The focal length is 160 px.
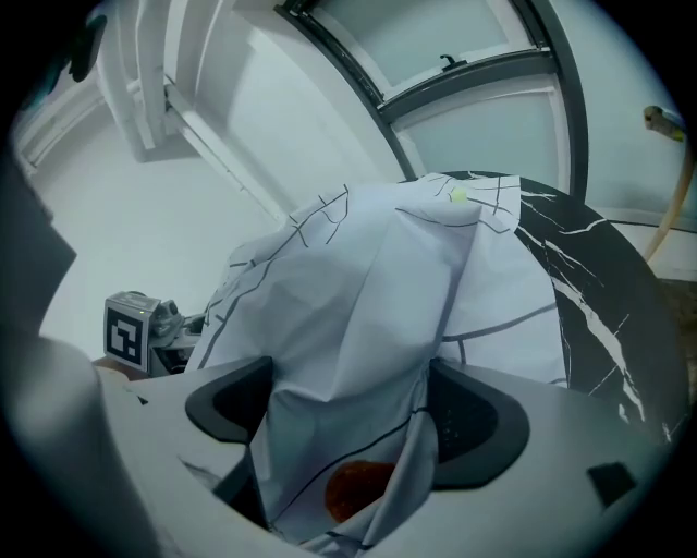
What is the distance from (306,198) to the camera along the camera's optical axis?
39.53 inches

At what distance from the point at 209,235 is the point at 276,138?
0.845 m

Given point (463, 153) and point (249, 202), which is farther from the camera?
point (249, 202)

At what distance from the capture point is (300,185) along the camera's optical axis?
92.8cm

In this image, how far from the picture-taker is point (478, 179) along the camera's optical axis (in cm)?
17.6

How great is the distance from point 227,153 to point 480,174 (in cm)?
118.4

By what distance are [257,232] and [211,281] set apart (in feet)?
1.759

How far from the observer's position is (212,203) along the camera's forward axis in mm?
991

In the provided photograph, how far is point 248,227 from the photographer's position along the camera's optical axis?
47.34 inches

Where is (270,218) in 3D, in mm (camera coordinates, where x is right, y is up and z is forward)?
(-535, 404, 1027)

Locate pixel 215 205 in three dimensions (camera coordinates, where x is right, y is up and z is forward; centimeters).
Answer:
(-103.4, 55.8, 100.5)

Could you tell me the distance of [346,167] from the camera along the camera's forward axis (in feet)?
2.270

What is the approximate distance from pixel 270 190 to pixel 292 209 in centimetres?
20.1

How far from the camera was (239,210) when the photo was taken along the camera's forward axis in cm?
113.4

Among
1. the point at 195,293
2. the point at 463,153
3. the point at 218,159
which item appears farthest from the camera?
the point at 195,293

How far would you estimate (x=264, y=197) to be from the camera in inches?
35.33

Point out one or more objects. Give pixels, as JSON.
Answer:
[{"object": "tablecloth", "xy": [370, 294]}]
